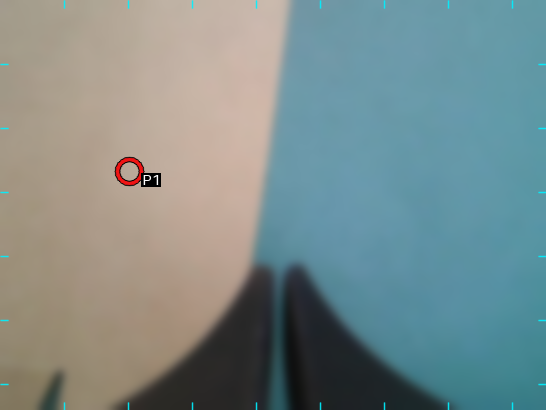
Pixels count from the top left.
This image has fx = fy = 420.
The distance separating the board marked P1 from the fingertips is 0.184 m.
